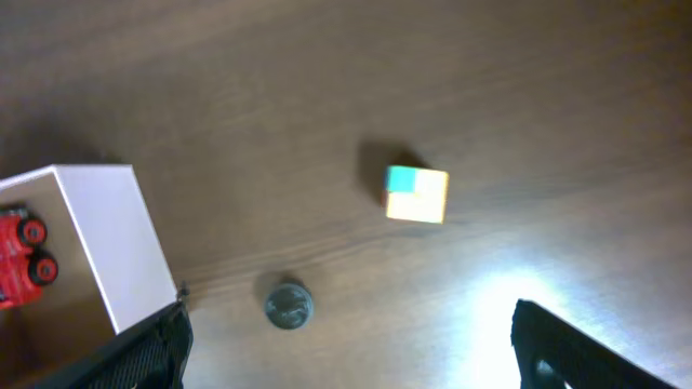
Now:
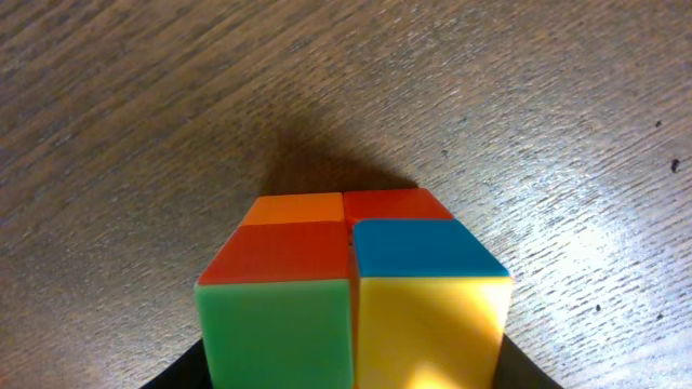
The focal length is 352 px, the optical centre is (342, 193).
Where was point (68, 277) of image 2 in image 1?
[264, 138]
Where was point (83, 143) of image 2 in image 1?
[285, 105]
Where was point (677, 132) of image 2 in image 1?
[436, 146]
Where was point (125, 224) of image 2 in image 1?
[285, 128]
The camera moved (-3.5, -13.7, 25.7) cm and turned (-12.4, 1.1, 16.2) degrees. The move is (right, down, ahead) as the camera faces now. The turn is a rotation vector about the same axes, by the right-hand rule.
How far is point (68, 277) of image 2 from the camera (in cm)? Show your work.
Match in image 1: (264, 138)
Lens distortion: small
Corrected for the turn = (264, 138) rotated by (12.4, -1.1, -16.2) degrees = (229, 84)
Shift in y = 84 − 277 = -193 px
Pixels from centre = 84 − 193 = -109 px
Depth = (focal length × move down − pixels from centre × move ahead) / shift = (352 × (-13.7) − (-109) × 25.7) / (-193) = (-4822.4 − (-2801.3)) / (-193) = -2021.1 / (-193) = 10.5 cm
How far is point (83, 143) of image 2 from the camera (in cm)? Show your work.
Match in image 1: (285, 105)
Lens distortion: small
Corrected for the turn = (285, 105) rotated by (12.4, -1.1, -16.2) degrees = (238, 41)
Shift in x = 238 − 83 = 155 px
Pixels from centre = 238 − 342 = -104 px
Depth = (focal length × move right − pixels from centre × move ahead) / shift = (352 × (-3.5) − (-104) × 25.7) / 155 = (-1232 − (-2672.8)) / 155 = 1440.8 / 155 = 9.3 cm
